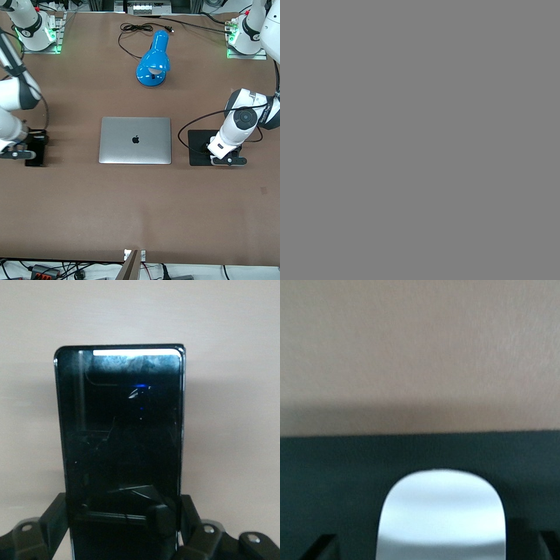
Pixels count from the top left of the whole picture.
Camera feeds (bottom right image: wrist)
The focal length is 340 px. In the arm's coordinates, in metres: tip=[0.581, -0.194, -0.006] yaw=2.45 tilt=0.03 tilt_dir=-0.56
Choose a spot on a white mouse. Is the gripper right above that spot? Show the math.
White mouse: pixel (442, 534)
Going straight down, the gripper lands at: (440, 538)
Offset right in the picture ≈ 0.002 m
Offset up in the picture ≈ 0.008 m
Picture right, in the arm's axes = (cos(yaw), sin(yaw)) = (cos(2.45), sin(2.45)) = (-0.770, 0.638)
Picture up, in the arm's axes = (-sin(yaw), cos(yaw)) = (-0.638, -0.770)
Move = offset right × picture right + offset up × picture up = 0.002 × (-0.770, 0.638) + 0.008 × (-0.638, -0.770) = (-0.007, -0.005) m
New position = tip + move = (0.581, -0.194) + (-0.007, -0.005) = (0.574, -0.199) m
Length of the move = √((-0.007)² + (-0.005)²) = 0.009 m
Lined up (within 0.02 m)? 0.009 < 0.02, so yes
